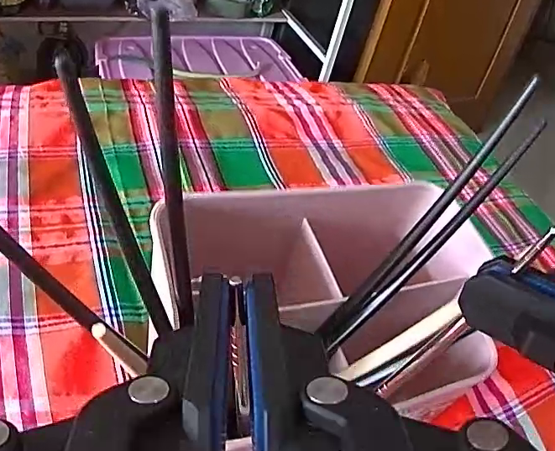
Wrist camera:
what depth is the purple bin at (212, 59) at
Answer: Seen from the camera, the purple bin at (212, 59) lies at a depth of 131.3 centimetres.
what depth is pixel (396, 180) at
Answer: Seen from the camera, pixel (396, 180) lies at a depth of 49.1 centimetres.
what depth is the pink divided utensil holder at (403, 197) at
Answer: Seen from the camera, the pink divided utensil holder at (403, 197) lies at a depth of 25.3 centimetres.
what depth is pixel (268, 13) at
Answer: Seen from the camera, pixel (268, 13) lies at a depth of 145.3 centimetres.
what depth is pixel (177, 223) at
Answer: Seen from the camera, pixel (177, 223) lies at a depth of 14.1 centimetres.
what depth is pixel (536, 20) at
Answer: Seen from the camera, pixel (536, 20) lies at a depth of 287.0 centimetres.
